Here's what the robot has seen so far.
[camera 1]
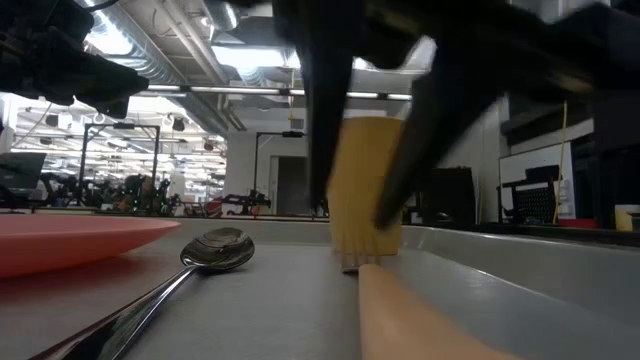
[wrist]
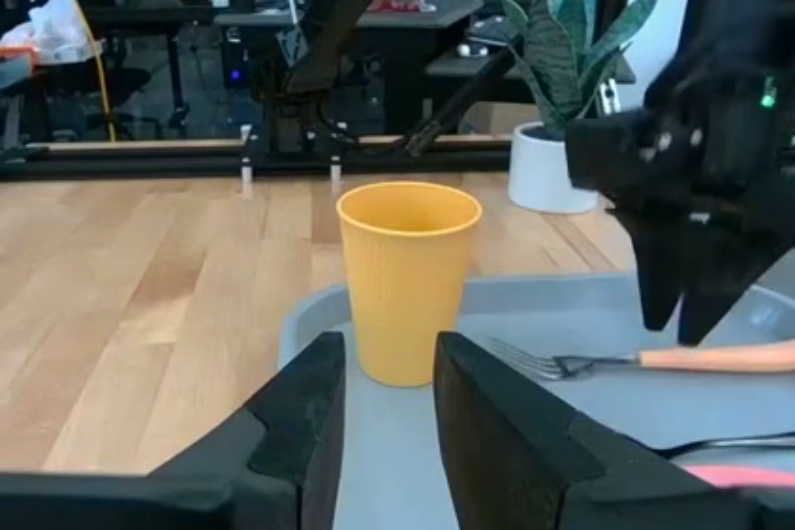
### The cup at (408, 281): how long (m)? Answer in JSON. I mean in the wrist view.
{"estimate_m": 0.130}

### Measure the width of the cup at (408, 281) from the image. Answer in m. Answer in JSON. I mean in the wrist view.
{"estimate_m": 0.067}

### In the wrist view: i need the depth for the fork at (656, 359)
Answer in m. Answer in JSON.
{"estimate_m": 0.398}

